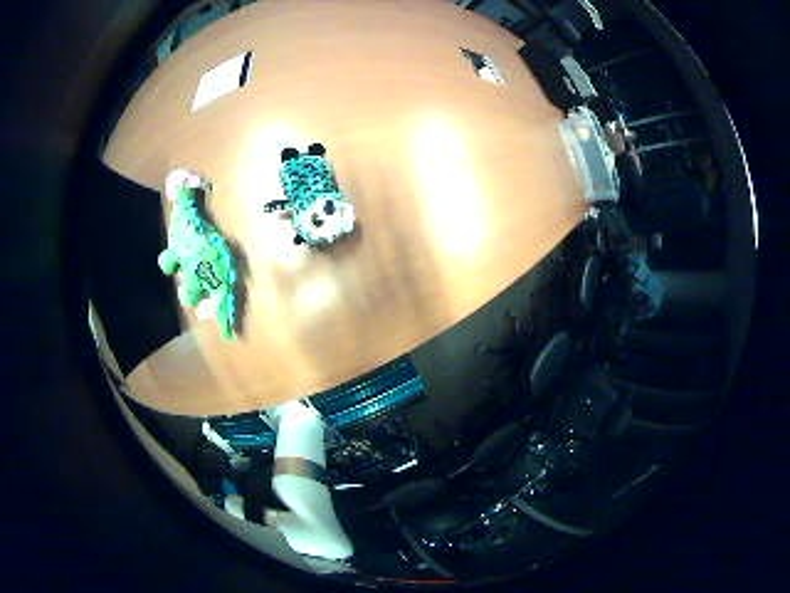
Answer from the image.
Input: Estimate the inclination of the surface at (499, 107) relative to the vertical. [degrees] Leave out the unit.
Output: 90
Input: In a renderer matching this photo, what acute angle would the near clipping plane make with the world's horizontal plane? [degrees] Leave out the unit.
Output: 22
